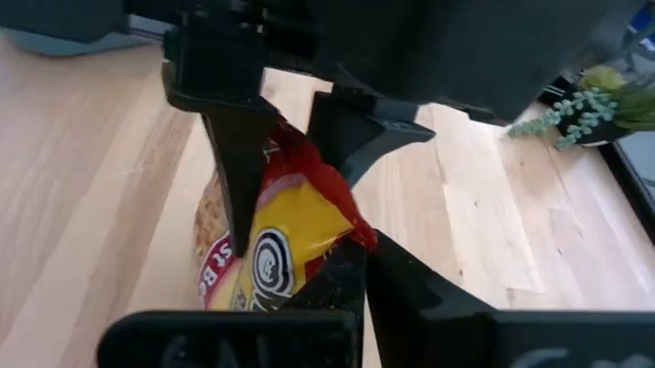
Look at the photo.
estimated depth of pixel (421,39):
6 cm
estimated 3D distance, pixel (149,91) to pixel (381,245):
25 cm
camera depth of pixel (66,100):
24 cm
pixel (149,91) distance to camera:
26 cm
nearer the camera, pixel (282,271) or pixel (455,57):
pixel (455,57)
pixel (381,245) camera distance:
9 cm
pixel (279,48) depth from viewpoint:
10 cm
